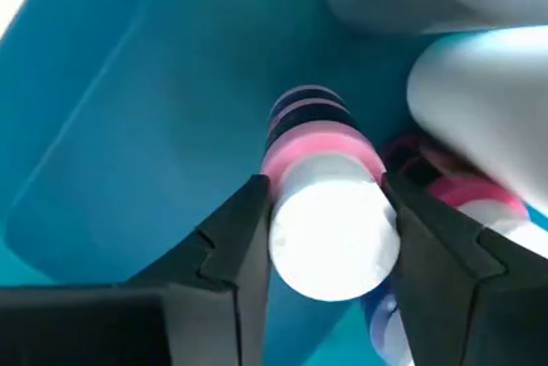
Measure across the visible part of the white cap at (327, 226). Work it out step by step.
Real size ≈ 2.4 cm
Edges: (272, 226), (395, 226)
Apparent size = 395 − 272 = 123 px
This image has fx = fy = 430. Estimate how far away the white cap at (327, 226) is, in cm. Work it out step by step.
Distance from the camera = focal length × real size / apparent size = 430 × 2.4 / 123 = 8.4 cm
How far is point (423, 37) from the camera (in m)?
0.193
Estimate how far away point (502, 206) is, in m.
0.115
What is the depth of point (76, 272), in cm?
21.7
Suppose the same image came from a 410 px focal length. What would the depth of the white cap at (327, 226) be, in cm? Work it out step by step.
Distance from the camera = focal length × real size / apparent size = 410 × 2.4 / 123 = 8.0 cm
